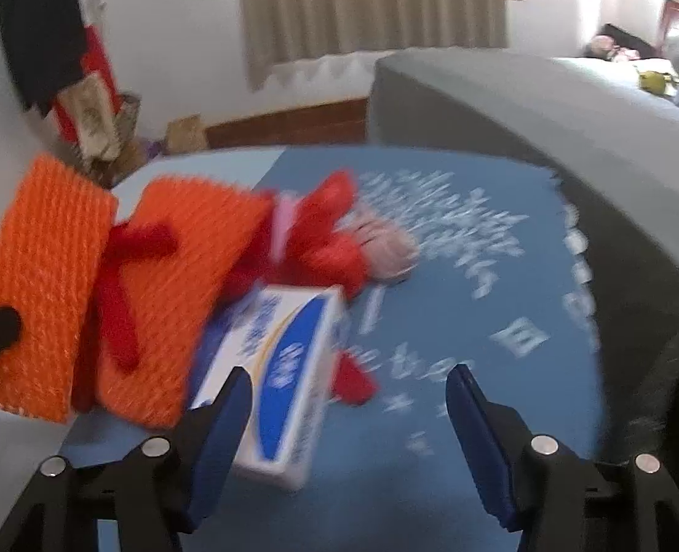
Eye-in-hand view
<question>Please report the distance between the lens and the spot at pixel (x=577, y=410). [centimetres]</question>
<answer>Looks like 16.3 centimetres.</answer>
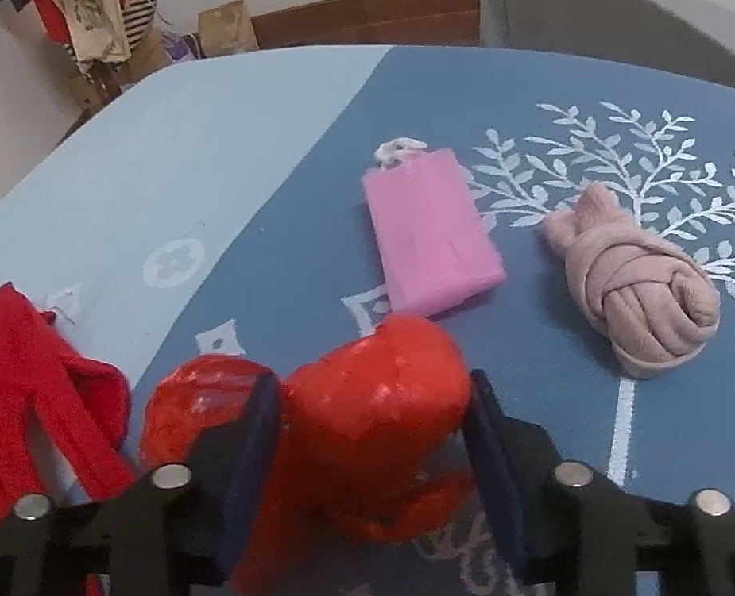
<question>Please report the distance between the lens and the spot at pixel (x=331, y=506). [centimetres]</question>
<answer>Looks like 11.6 centimetres.</answer>
